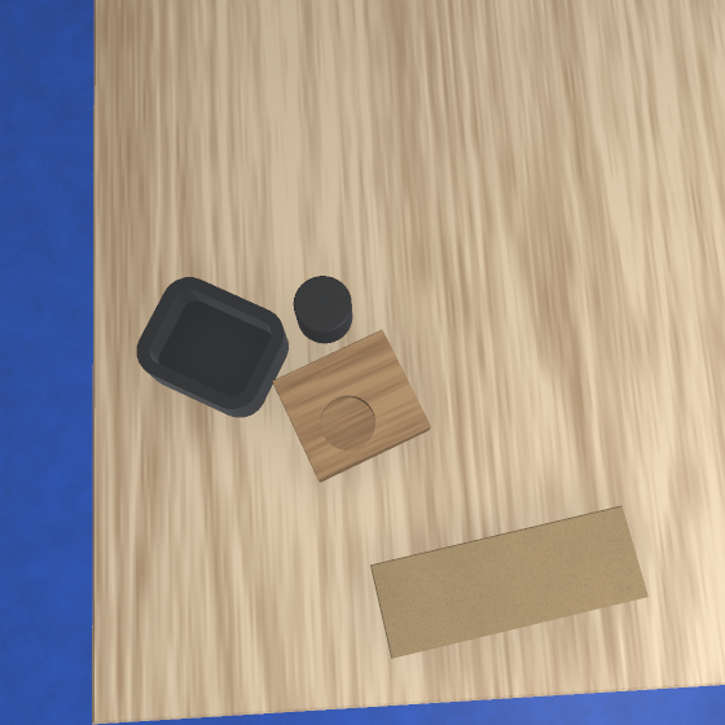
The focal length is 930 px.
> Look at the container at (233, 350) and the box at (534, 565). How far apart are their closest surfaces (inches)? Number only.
5
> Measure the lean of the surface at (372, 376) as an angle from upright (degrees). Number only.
90
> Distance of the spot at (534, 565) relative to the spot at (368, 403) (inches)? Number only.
6
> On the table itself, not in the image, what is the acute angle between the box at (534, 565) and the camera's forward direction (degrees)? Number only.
79
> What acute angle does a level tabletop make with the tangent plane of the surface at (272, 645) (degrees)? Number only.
0
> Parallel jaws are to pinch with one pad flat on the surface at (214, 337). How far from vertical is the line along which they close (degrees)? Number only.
0
